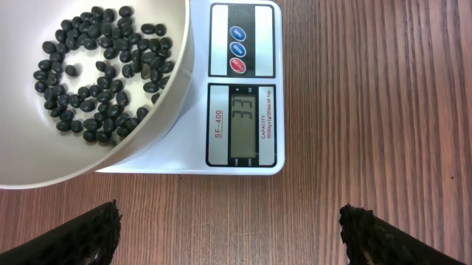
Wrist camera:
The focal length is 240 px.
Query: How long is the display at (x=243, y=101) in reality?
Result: 52 mm
